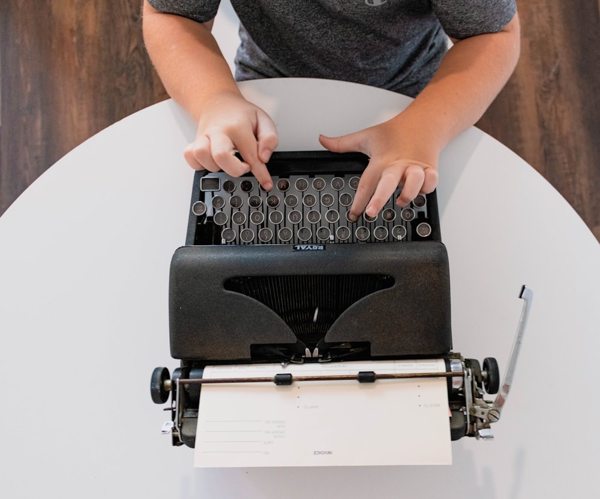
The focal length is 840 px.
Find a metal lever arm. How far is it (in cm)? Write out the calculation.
Pixel: (513, 354)
Edges: (495, 420), (529, 289)
Span in pixels = √((529 - 495)² + (420 - 289)²) = 135 px
Actual span ≈ 11.1 cm
Distance = focal length × actual span / span in pixels = 840 × 11.1 / 135 = 69.1 cm
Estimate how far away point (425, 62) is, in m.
1.012
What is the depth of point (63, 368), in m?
0.844
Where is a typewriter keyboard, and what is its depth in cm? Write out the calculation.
Pixel: (301, 212)
Edges: (191, 206), (436, 221)
Span in pixels = √((436 - 191)² + (221 - 206)²) = 245 px
Actual span ≈ 24.0 cm
Distance = focal length × actual span / span in pixels = 840 × 24.0 / 245 = 82.3 cm
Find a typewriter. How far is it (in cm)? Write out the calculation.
Pixel: (315, 289)
Edges: (174, 259), (522, 331)
Span in pixels = √((522 - 174)² + (331 - 259)²) = 355 px
Actual span ≈ 32.0 cm
Distance = focal length × actual span / span in pixels = 840 × 32.0 / 355 = 75.7 cm
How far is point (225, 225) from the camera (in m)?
0.833
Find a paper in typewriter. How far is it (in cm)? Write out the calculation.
Pixel: (324, 417)
Edges: (198, 420), (448, 415)
Span in pixels = √((448 - 198)² + (420 - 415)²) = 250 px
Actual span ≈ 21.5 cm
Distance = focal length × actual span / span in pixels = 840 × 21.5 / 250 = 72.2 cm
